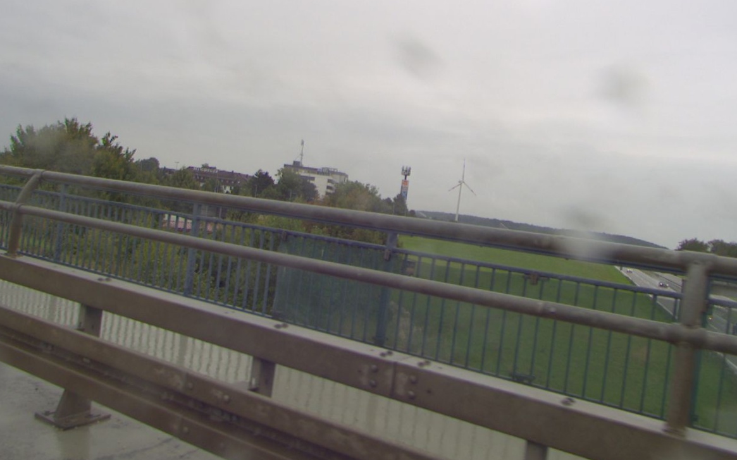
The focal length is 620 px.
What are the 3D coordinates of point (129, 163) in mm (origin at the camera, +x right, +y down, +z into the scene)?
(-16349, -4345, 42197)

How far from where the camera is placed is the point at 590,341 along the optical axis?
471 cm

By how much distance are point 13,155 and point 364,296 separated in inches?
2177

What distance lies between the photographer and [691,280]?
7117 cm

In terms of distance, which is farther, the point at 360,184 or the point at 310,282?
the point at 360,184

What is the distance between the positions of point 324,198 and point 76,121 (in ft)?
70.1

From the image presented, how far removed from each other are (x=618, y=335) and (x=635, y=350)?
0.15 m

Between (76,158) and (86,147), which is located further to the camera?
(86,147)

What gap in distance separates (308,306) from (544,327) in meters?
2.27

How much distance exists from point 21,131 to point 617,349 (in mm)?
56140

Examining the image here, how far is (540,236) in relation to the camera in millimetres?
2481

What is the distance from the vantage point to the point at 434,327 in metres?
5.39

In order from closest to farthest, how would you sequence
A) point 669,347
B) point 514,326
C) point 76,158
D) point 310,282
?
point 669,347
point 514,326
point 310,282
point 76,158

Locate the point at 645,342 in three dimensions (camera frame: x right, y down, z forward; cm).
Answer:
(197, 77, 452)

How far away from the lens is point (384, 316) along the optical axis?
5577 millimetres

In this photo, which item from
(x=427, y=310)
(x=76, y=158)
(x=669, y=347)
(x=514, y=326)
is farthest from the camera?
(x=76, y=158)

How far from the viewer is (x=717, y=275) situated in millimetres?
71150

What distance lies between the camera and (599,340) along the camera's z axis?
4.69 meters

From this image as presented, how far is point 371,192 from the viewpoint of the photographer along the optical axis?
53.5m

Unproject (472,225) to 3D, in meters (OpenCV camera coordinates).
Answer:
(0.44, -0.02, 2.64)

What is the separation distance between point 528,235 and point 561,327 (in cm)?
254

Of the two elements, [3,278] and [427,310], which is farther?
[427,310]

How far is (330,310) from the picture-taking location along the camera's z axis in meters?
5.90
